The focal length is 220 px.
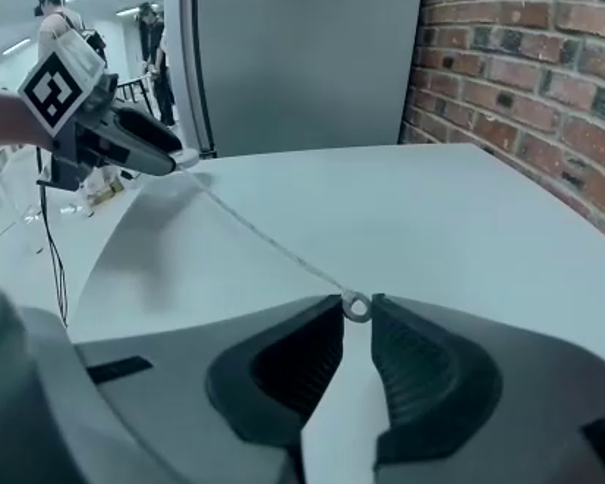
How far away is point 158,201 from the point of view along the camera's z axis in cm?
26.7

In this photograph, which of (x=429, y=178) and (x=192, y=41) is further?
(x=192, y=41)

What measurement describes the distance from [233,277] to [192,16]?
470 millimetres

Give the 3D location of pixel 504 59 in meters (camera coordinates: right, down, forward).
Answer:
(0.353, -0.316, 0.200)

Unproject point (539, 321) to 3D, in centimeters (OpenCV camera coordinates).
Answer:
(17.9, 7.8, 11.5)

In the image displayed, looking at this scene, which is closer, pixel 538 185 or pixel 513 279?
pixel 513 279

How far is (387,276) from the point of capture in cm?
17.3

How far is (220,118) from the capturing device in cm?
43.6

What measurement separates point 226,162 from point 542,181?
526 mm

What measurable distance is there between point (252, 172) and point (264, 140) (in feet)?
0.776

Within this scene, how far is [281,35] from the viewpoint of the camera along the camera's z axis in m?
0.326

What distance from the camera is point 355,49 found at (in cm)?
35.4

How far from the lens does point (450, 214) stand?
8.32 inches

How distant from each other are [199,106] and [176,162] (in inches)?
9.65

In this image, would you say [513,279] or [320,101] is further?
[320,101]

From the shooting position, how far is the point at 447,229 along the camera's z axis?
19.8 centimetres

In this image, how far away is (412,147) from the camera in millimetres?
340

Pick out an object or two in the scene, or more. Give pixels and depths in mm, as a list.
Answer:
- tape (283, 248): 205 mm
